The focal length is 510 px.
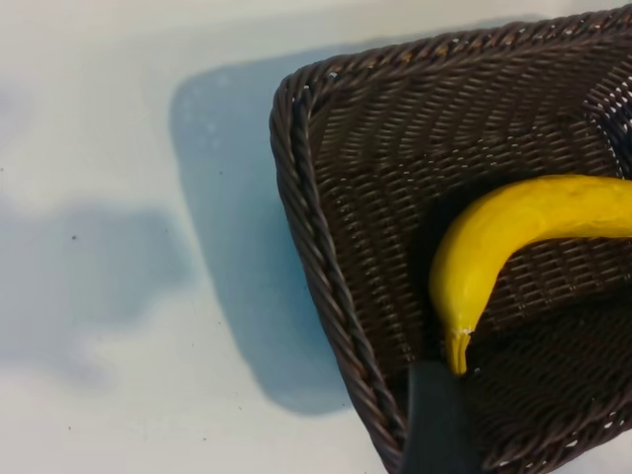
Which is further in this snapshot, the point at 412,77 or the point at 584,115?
the point at 584,115

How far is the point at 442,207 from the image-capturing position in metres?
0.338

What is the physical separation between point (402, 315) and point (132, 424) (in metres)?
0.161

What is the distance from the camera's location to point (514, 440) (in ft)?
0.738

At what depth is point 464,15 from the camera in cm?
38.8

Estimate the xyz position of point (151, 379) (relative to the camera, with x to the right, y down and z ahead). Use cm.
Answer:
(-8.9, 8.2, 26.9)

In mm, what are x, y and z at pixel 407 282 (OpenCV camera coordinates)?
(53, 37, 319)

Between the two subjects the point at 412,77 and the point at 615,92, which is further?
the point at 615,92

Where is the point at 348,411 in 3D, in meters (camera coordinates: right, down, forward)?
(0.015, 0.111, 0.303)

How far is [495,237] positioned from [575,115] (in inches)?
6.18

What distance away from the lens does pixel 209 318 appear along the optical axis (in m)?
0.288

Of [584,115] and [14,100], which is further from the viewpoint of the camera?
[584,115]

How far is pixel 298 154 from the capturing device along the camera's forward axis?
0.231m

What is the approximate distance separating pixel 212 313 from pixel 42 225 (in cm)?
10.0

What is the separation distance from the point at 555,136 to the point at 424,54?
169 mm

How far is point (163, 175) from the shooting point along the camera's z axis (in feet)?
0.975

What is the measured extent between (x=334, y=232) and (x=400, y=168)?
0.217ft

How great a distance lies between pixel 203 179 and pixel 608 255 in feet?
0.953

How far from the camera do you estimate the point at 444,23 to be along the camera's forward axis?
382 mm

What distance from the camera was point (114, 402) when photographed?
261mm

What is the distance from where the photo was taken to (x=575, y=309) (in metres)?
0.343
